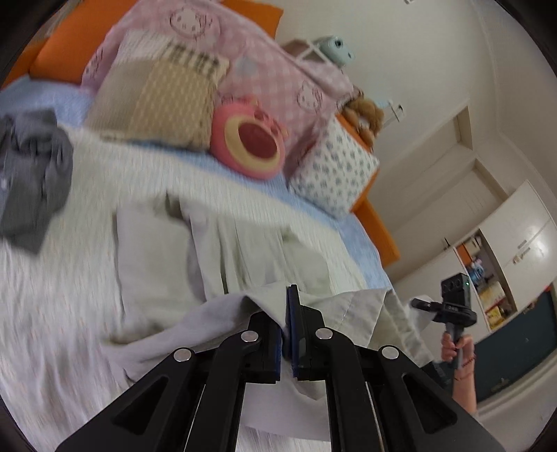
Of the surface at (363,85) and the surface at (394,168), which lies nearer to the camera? surface at (363,85)
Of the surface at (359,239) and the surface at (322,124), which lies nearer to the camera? surface at (322,124)
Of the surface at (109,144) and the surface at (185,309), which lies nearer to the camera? surface at (185,309)
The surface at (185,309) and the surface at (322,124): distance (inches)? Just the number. 39.7
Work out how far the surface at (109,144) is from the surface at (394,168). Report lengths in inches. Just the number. 80.0
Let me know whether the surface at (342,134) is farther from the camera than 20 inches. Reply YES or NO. YES
